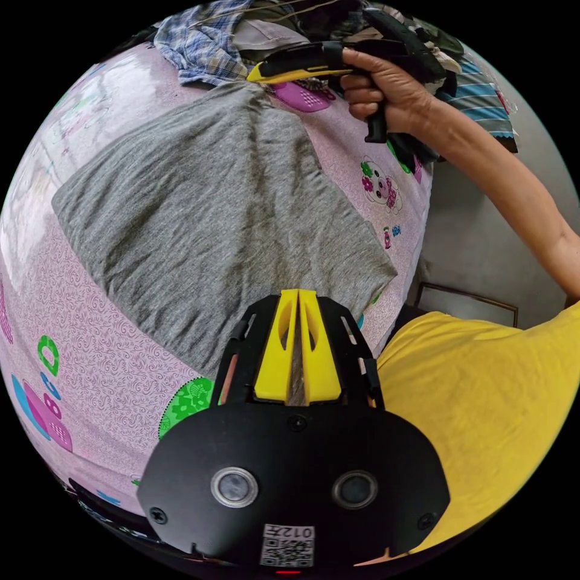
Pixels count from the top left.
The spot at <279, 205> and the spot at <210, 290> differ in depth, and the closer of them is the spot at <210, 290>.
From the viewpoint of this photo, the spot at <231, 200> is 157 mm away.
The spot at <248, 265> appears at a camera distance of 174 mm.
From the viewpoint of this photo, the spot at <305, 199> is 203 mm away.
Judging by eye, the spot at <154, 249> is 127 mm from the camera.
From where the picture was taken, the spot at <186, 195> is about 135 mm away.
Going straight from the spot at <186, 195> to the spot at <231, 200> covers 48 mm.
